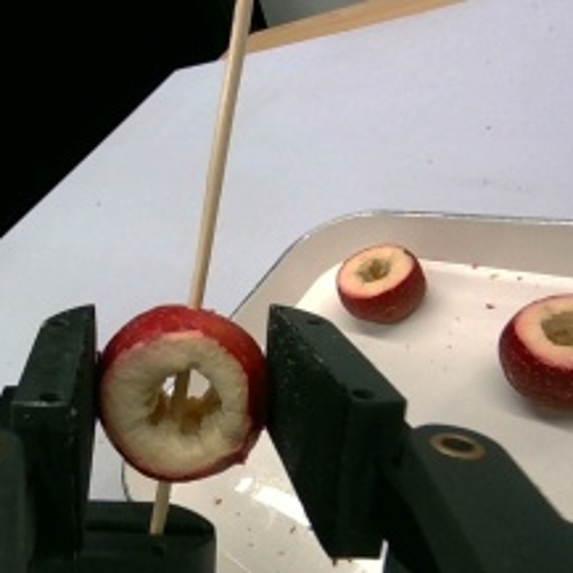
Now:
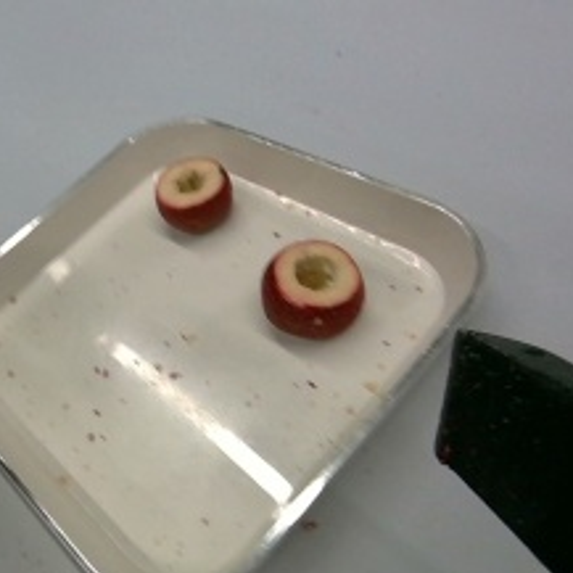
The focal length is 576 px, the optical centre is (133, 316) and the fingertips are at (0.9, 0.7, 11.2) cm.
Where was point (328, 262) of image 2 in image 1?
out of view
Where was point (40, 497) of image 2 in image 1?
out of view
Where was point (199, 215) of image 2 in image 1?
[394, 300]
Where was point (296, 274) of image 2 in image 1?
[546, 335]
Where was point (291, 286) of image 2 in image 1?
[547, 348]
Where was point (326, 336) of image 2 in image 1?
out of view
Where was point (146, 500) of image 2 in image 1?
out of view
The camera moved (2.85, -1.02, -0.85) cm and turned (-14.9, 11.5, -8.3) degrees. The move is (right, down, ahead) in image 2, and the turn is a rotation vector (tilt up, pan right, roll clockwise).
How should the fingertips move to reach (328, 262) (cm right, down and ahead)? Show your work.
Same point in image 1: out of view, so can't triangulate
Estimated depth ≈ 17.6 cm
Right of the camera = (x − centre x) × depth ÷ focal length = (328 − 133) × 17.6 ÷ 576 = 6.0 cm
Down from the camera = (y − centre y) × depth ÷ focal length = (262 − 316) × 17.6 ÷ 576 = -1.7 cm
Offset = (right, down, depth) − fingertips = (6.0, -1.7, 17.6) − (0.9, 0.7, 11.2) = (5.1, -2.4, 6.4) cm
Would closing now pinch that exact spot? no
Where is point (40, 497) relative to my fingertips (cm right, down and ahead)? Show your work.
Same point in image 1: out of view, so can't triangulate
Estimated depth ≈ 16.8 cm
Right of the camera = (x − centre x) × depth ÷ focal length = (40 − 133) × 16.8 ÷ 576 = -2.7 cm
Down from the camera = (y − centre y) × depth ÷ focal length = (497 − 316) × 16.8 ÷ 576 = 5.3 cm
Offset = (right, down, depth) − fingertips = (-2.7, 5.3, 16.8) − (0.9, 0.7, 11.2) = (-3.6, 4.6, 5.6) cm
Would closing now pinch that exact spot? no
